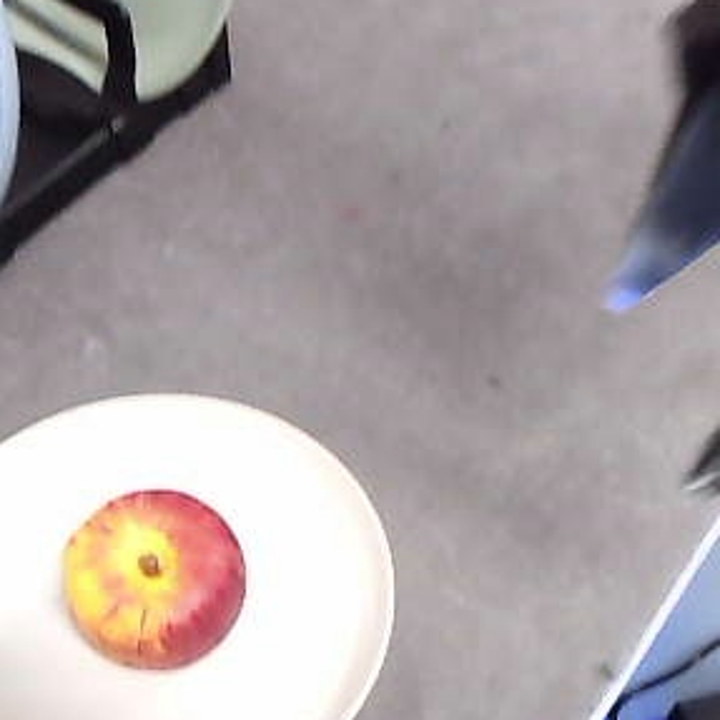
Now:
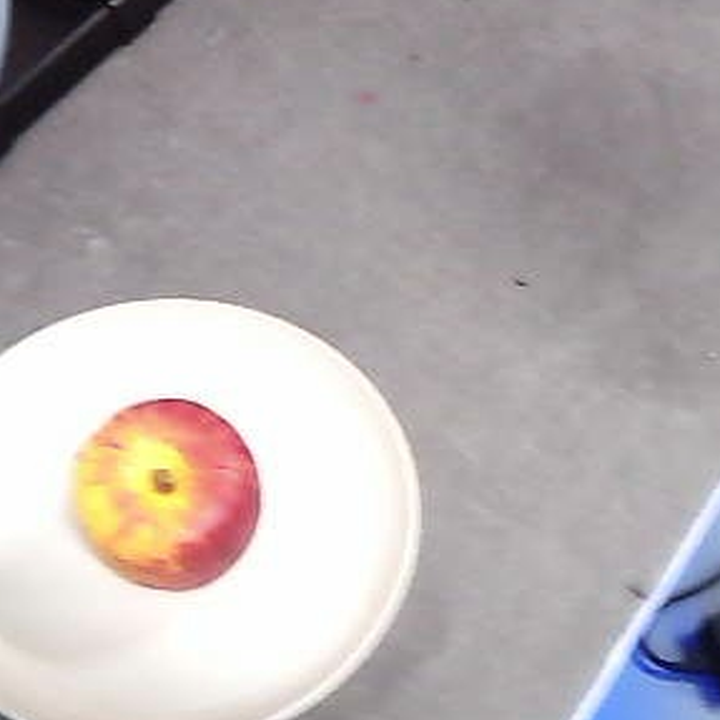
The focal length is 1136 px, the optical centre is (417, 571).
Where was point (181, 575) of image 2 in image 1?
[166, 655]
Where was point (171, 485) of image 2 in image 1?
[159, 569]
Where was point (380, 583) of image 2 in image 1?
[358, 664]
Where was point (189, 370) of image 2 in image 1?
[178, 461]
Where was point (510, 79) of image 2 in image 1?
[483, 198]
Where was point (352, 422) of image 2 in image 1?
[333, 511]
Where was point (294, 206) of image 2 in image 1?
[280, 312]
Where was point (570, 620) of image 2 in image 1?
[543, 701]
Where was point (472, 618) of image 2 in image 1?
[448, 699]
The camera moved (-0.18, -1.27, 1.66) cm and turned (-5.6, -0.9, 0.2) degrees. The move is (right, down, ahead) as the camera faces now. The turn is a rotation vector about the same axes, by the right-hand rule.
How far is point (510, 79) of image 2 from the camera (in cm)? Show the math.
Match in image 1: (483, 198)
Lens distortion: small
With the camera's turn undone = (483, 198) rotated by (5.6, 0.9, -0.2) degrees = (502, 70)
Disparity in y = 70 − 79 = -9 px, too small to triangulate
Estimated depth ≈ 58.5 cm
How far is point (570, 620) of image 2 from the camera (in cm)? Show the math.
Match in image 1: (543, 701)
Lens distortion: small
With the camera's turn undone = (543, 701) rotated by (5.6, 0.9, -0.2) degrees = (561, 589)
Disparity in y = 589 − 620 = -31 px
Pixels from centre = 589 − 571 = 18 px
Depth = (focal length × move down − pixels from centre × move ahead) / disparity = (1136 × (-1.27) − 18 × 1.66) / (-31) = (-1442.72 − 29.88) / (-31) = -1472.6 / (-31) = 47.5 cm
